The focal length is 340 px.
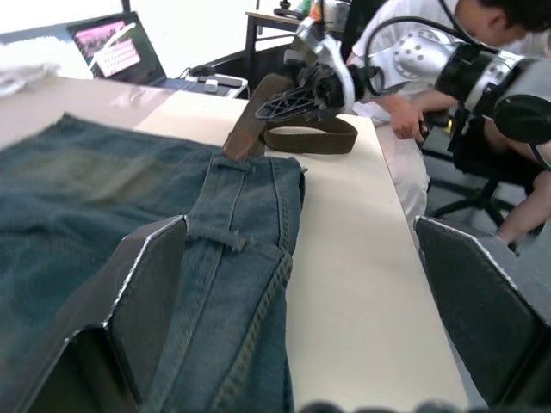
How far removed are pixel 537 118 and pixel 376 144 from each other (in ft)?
0.882

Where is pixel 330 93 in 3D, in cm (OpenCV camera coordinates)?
(6.9, -12.7, 39.3)

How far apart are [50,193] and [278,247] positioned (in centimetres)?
24.5

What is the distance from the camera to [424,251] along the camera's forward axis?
3.84 inches

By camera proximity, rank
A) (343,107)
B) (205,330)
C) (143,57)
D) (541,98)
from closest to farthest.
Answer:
1. (205,330)
2. (541,98)
3. (343,107)
4. (143,57)

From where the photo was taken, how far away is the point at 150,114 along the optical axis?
1.895ft

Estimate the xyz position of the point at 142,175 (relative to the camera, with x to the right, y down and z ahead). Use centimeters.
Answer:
(-15.2, -3.2, 40.1)

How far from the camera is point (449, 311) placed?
3.23 inches

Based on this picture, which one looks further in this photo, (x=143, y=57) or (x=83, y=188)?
(x=143, y=57)

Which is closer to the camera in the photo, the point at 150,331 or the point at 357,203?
the point at 150,331

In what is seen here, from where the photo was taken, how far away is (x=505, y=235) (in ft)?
3.478

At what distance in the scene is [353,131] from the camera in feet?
1.713

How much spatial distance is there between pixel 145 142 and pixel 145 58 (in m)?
0.847

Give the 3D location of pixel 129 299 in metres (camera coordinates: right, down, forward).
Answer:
(-0.026, 0.018, 0.062)

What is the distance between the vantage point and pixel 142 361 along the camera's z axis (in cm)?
6.6

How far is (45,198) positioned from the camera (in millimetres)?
335

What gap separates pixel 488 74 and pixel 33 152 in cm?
53.3

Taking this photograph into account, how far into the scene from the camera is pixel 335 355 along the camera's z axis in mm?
245

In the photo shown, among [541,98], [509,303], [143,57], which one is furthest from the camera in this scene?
[143,57]

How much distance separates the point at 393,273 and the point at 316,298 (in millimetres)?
86

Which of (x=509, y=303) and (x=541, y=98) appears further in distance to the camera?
(x=541, y=98)

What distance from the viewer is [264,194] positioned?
357 mm

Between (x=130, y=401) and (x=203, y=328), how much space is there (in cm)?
16.6
